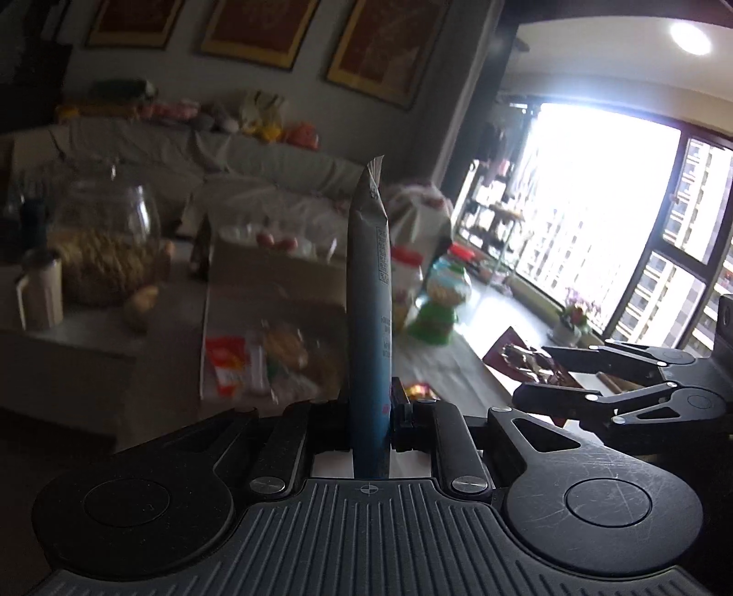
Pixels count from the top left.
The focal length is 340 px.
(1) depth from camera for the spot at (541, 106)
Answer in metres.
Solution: About 2.949m.
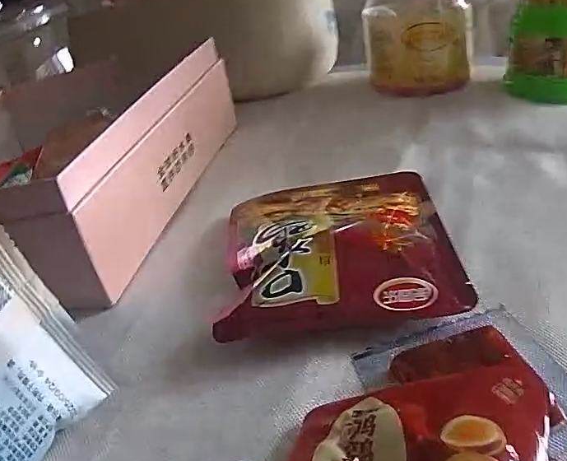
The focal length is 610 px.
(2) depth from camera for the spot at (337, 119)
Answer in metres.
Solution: About 0.412m.
